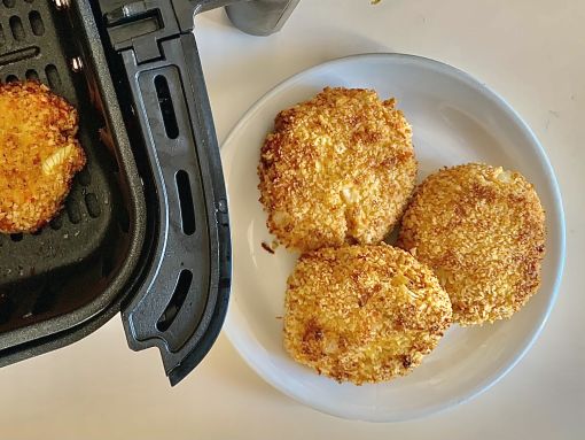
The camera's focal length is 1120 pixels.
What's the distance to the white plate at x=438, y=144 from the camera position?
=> 66.6 centimeters.
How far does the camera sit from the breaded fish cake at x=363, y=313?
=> 61.8 centimeters.
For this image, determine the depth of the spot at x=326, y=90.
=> 62.9 centimeters.
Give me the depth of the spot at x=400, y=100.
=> 65.8 centimeters.
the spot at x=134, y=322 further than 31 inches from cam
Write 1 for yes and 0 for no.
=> 0
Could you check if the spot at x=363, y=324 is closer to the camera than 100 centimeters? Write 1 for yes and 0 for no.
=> 1
